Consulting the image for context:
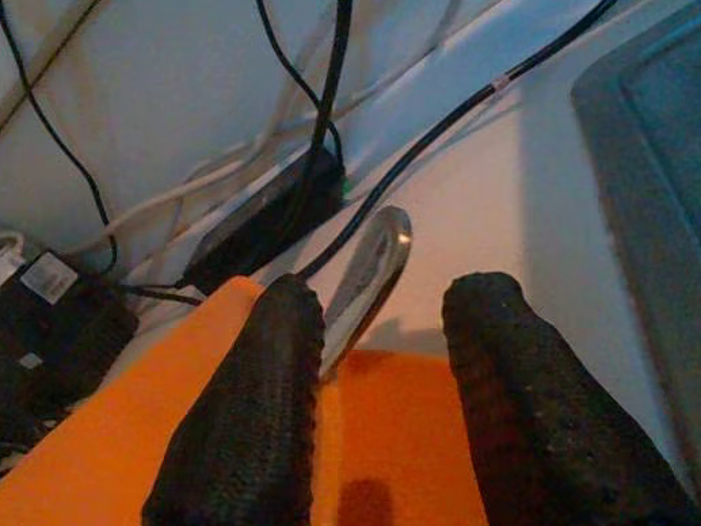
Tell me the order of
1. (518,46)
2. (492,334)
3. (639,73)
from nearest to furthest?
(492,334), (639,73), (518,46)

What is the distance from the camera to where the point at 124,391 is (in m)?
0.192

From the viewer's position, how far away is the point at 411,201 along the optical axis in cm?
29.2

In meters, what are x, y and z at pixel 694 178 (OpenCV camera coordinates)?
(0.106, -0.026, 0.169)

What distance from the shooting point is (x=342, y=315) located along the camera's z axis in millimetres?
118

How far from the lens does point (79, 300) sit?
0.459 m

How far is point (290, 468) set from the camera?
6.2 cm

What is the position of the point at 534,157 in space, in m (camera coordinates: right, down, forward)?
(0.080, -0.046, 0.239)

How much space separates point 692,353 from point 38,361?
448 mm

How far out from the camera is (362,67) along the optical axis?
1.122 feet

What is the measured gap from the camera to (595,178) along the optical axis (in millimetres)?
200

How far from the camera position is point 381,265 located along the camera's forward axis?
4.07 inches

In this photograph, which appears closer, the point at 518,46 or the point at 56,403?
the point at 518,46

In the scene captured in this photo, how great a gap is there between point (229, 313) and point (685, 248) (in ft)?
0.443

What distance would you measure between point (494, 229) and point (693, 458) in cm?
12.3

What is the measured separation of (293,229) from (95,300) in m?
0.220

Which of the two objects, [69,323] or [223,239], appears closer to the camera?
[223,239]
